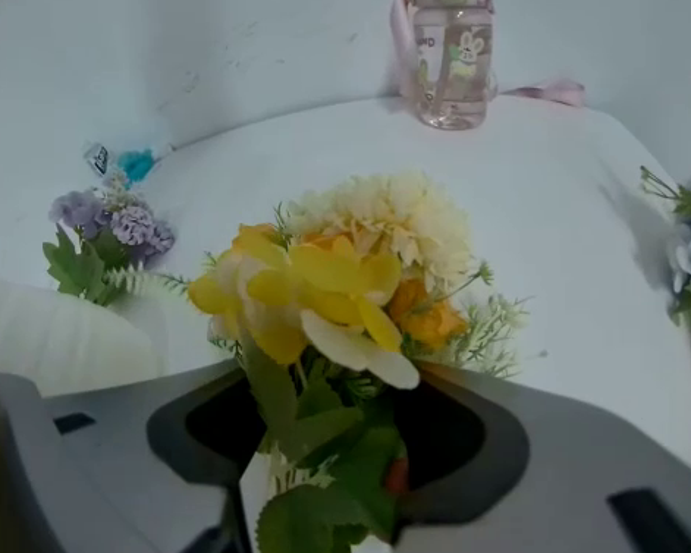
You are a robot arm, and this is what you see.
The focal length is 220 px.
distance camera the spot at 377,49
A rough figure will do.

About 9 in from the camera.

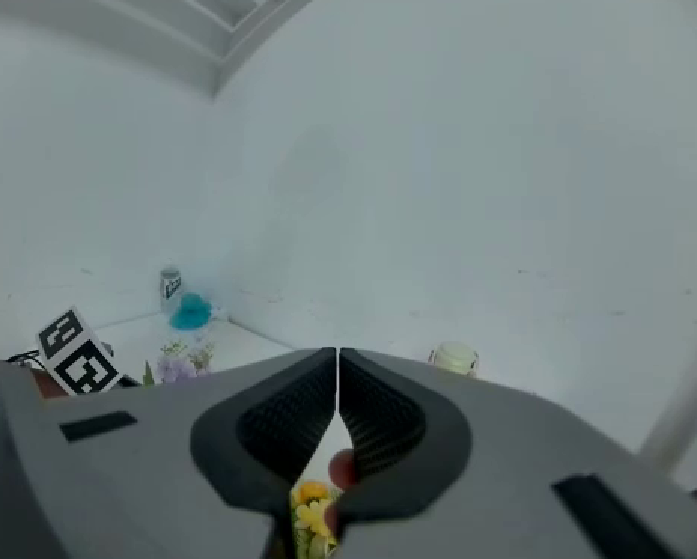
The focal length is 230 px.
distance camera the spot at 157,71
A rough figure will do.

About 16 in from the camera.

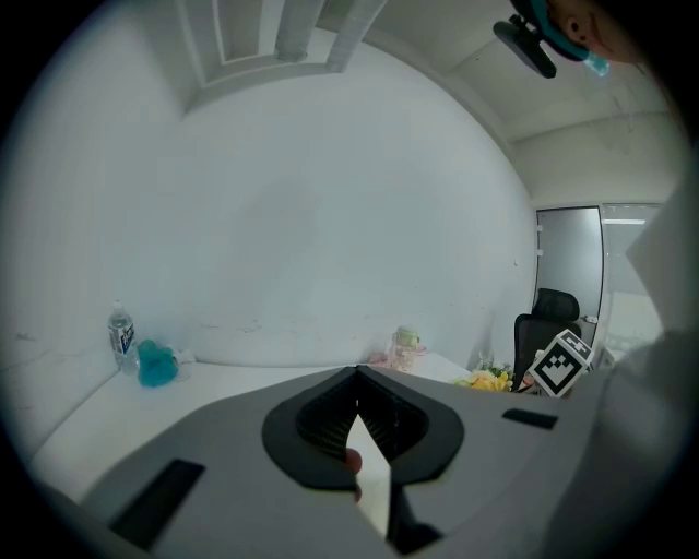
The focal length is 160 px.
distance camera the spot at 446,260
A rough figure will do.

About 28 in from the camera.

